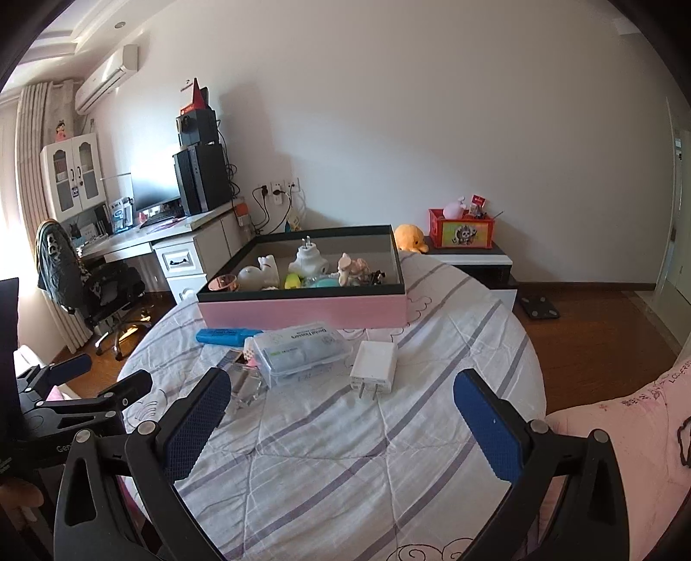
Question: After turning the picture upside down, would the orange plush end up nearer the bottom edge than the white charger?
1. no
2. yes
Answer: 2

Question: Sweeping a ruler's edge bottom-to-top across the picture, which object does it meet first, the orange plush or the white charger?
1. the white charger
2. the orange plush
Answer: 1

